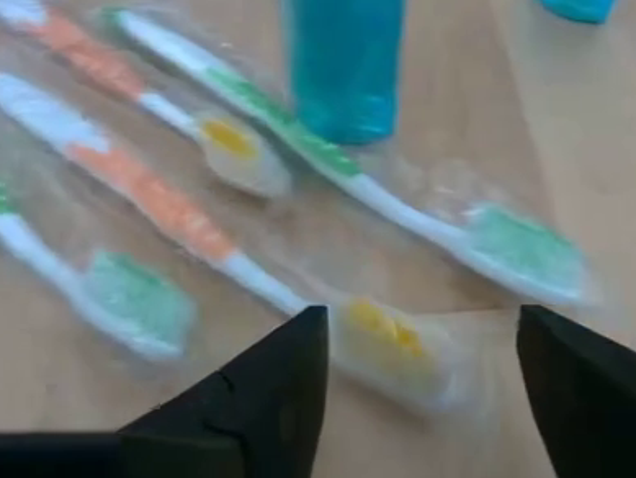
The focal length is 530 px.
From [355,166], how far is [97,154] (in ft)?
0.257

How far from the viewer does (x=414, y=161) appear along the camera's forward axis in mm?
157

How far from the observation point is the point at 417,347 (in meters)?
0.124

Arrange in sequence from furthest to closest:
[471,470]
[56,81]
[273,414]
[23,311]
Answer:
[56,81]
[23,311]
[471,470]
[273,414]

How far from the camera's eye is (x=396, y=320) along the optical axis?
0.128 m

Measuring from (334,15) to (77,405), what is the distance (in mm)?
106

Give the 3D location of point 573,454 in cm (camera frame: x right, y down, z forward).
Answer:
(4.0, 3.4, 7.8)

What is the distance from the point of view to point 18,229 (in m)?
0.148

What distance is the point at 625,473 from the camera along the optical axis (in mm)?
65

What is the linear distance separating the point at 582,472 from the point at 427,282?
0.064 meters

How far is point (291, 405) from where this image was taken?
7.5 cm

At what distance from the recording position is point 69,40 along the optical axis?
20.0cm

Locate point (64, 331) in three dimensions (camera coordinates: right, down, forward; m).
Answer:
(-0.060, 0.022, 0.132)

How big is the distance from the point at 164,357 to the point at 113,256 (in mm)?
33

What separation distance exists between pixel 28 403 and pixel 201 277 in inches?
1.82

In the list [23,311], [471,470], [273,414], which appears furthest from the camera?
[23,311]

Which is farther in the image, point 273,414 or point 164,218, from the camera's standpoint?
point 164,218

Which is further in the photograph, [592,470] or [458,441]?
[458,441]

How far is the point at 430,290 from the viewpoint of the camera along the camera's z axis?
132mm

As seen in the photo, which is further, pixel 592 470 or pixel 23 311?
pixel 23 311

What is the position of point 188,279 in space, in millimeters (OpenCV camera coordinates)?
(-33, 10, 139)

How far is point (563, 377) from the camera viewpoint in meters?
0.081

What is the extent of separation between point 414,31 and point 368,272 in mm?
107
